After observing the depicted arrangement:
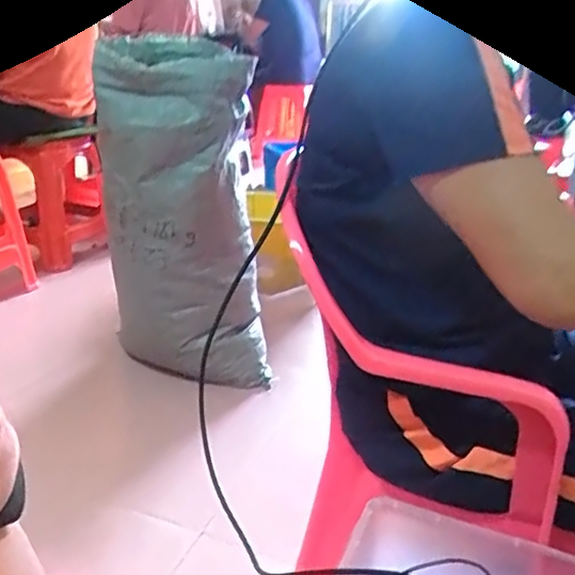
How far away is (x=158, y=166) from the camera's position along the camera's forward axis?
1.319 meters

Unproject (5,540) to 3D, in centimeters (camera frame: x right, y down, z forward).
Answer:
(-14.0, 12.6, 31.7)

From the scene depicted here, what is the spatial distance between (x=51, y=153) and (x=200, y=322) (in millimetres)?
1047

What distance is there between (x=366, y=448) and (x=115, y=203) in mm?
849

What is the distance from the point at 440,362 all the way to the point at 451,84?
0.927ft

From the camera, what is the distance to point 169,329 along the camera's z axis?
1574 millimetres

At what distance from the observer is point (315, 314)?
1.764 m

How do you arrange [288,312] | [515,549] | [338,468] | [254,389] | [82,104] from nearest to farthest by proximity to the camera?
[515,549]
[338,468]
[254,389]
[288,312]
[82,104]

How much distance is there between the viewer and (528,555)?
635 mm

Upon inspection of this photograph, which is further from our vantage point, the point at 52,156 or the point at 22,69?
the point at 52,156

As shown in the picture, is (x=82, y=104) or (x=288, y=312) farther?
(x=82, y=104)

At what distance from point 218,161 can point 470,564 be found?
93.0 centimetres

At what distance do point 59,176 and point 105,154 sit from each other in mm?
1016

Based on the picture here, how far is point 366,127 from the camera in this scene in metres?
0.741

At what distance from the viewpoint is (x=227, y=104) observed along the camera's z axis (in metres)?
1.295

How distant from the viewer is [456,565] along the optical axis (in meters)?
0.658

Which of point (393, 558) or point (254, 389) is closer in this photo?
point (393, 558)

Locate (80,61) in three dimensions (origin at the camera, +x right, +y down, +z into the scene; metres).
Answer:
(-0.661, -0.722, 2.029)

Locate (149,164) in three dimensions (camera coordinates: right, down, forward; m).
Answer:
(-0.286, -0.255, 1.323)

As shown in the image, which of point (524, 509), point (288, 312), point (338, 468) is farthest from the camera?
point (288, 312)

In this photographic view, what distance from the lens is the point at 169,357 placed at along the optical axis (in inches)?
62.73

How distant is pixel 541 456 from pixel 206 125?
92.4 centimetres

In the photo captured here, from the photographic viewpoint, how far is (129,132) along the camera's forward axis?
4.338ft
